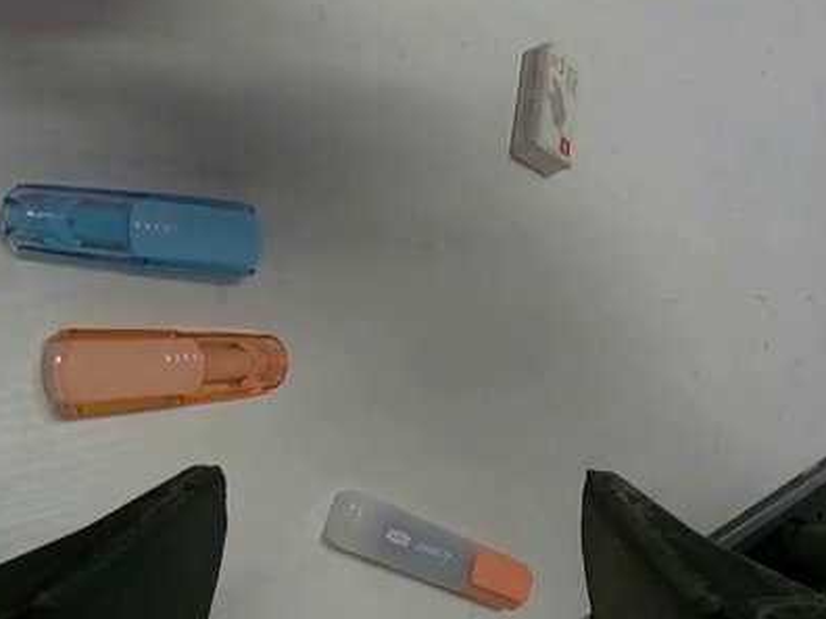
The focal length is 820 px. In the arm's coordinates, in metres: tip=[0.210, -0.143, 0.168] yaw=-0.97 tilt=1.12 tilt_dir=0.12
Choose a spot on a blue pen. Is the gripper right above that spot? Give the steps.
Blue pen: pixel (149, 232)
Where the gripper would land: (76, 460)
Error right in the image ≈ 0.016 m
Error up in the image ≈ 0.074 m
Image right, in the arm's axes = (cos(yaw), sin(yaw)) = (cos(-0.97), sin(-0.97)) = (0.565, -0.825)
Image up, in the arm's axes = (-sin(yaw), cos(yaw)) = (0.825, 0.565)
Move = error right · image right + error up · image up = 0.016 · (0.565, -0.825) + 0.074 · (0.825, 0.565) = (0.070, 0.029) m
New position = tip + move = (0.210, -0.143) + (0.070, 0.029) = (0.280, -0.114) m
Distance to move = √(0.070² + 0.029²) = 0.076 m
Lined up (within 0.02 m)? 0.076 ≥ 0.02, so no
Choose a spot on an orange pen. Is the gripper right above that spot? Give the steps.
Orange pen: pixel (99, 372)
Where the gripper would land: (76, 460)
Error right in the image ≈ 0.001 m
Error up in the image ≈ 0.028 m
Image right, in the arm's axes = (cos(yaw), sin(yaw)) = (cos(-0.97), sin(-0.97)) = (0.565, -0.825)
Image up, in the arm's axes = (-sin(yaw), cos(yaw)) = (0.825, 0.565)
Move = error right · image right + error up · image up = 0.001 · (0.565, -0.825) + 0.028 · (0.825, 0.565) = (0.024, 0.015) m
New position = tip + move = (0.210, -0.143) + (0.024, 0.015) = (0.234, -0.128) m
Distance to move = √(0.024² + 0.015²) = 0.028 m
Lined up (within 0.02 m)? 0.028 ≥ 0.02, so no
